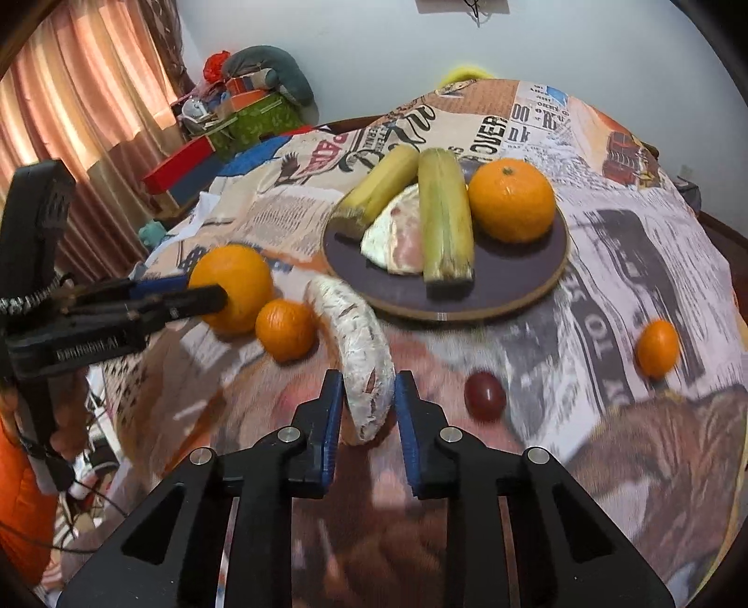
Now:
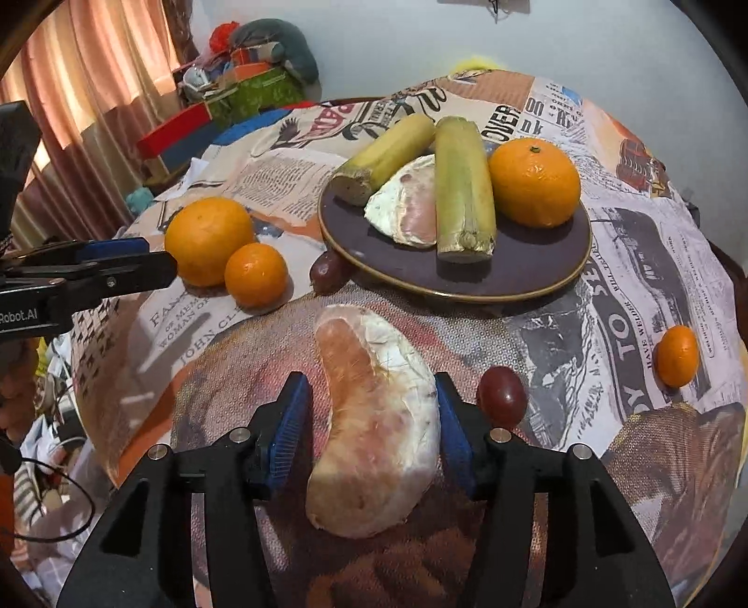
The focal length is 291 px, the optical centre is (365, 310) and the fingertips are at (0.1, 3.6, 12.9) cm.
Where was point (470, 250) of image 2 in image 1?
[449, 277]
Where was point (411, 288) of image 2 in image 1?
[403, 311]
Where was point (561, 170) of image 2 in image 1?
[533, 188]
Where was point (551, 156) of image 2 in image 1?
[524, 174]
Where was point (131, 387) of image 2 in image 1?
[167, 413]
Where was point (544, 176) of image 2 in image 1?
[517, 196]
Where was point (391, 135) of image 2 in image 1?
[380, 171]
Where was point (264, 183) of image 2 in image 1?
[272, 222]
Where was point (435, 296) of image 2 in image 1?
[424, 316]
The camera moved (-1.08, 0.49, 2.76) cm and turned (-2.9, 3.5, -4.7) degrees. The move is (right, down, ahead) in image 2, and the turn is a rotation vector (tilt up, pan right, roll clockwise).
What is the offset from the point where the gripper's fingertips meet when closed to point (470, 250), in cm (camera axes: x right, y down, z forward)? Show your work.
In image 1: (449, 277)
Lens distortion: too large to triangulate
Depth by eye ≈ 12.9 cm
Right of the camera ≈ 5.0 cm
Down from the camera ≈ -2.8 cm
From the fingertips = (right, down, depth) - fingertips = (5.0, -2.8, 12.9) - (0.1, 3.6, 12.9) = (4.9, -6.4, 0.0) cm
Is that point where the fingertips would close? no
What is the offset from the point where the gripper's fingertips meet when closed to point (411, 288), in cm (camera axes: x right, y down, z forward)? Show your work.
In image 1: (403, 311)
Lens distortion: small
With the camera's turn undone = (403, 311) rotated by (2.9, -3.5, 4.7) degrees = (385, 299)
Disparity in x = 385 - 411 = -26 px
Pixels from centre = 385 - 365 = 20 px
Depth = (focal length × move right - pixels from centre × move ahead) / disparity = (291 × (-1.08) - 20 × 2.76) / (-26) = (-314.28 - 55.2) / (-26) = -369.48 / (-26) = 14.2 cm
Right of the camera = (x - centre x) × depth / focal length = (411 - 365) × 14.2 / 291 = 2.2 cm
Down from the camera = (y - centre y) × depth / focal length = (288 - 310) × 14.2 / 291 = -1.1 cm
From the fingertips = (right, down, depth) - fingertips = (2.2, -1.1, 14.2) - (0.1, 3.6, 12.9) = (2.1, -4.7, 1.3) cm
Is that point where the fingertips would close? no
